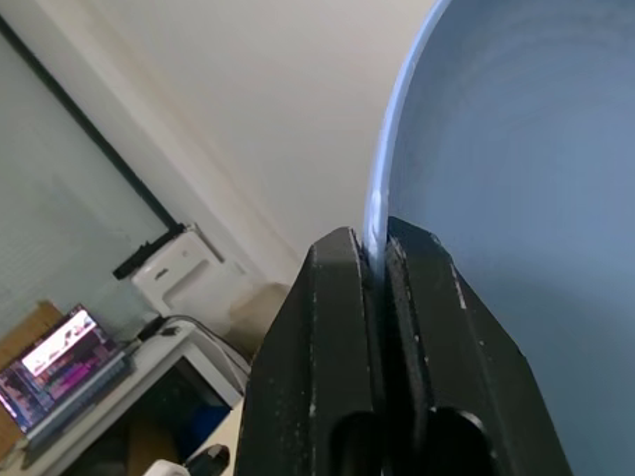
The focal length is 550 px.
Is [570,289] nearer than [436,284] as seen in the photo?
No

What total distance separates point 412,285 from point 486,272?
2.12 inches

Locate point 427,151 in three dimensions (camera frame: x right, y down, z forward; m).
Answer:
(0.023, -0.019, 0.117)

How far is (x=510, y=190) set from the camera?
129mm

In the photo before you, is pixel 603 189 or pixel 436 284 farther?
pixel 603 189

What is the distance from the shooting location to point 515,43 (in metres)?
0.132

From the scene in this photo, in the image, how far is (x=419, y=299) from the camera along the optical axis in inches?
2.81

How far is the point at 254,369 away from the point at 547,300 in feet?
0.277

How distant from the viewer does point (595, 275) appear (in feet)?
0.440

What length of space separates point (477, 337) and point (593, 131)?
101mm

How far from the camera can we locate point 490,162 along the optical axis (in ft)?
0.421

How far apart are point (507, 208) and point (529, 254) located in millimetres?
12

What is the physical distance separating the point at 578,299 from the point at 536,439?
0.079 m

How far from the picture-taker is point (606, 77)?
5.80 inches

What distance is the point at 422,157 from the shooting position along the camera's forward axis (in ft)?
0.379

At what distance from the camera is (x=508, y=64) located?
0.132 metres

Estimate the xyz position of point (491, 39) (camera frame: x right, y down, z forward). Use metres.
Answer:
(0.041, -0.046, 0.126)

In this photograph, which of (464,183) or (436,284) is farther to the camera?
(464,183)

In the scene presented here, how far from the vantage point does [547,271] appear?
0.129 metres

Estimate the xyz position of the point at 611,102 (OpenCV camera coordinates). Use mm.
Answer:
(80, -37, 148)

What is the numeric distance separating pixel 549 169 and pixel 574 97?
24 mm
